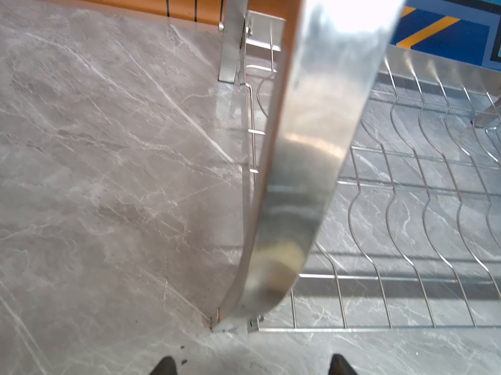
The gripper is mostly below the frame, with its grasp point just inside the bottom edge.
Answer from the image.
- Does aligning the hand with the steel dish rack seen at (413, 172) involve moving right? True or false?
= True.
- Find the distance between the steel dish rack and the camera. (Unit: centimeters) Roughly is fine.
= 31
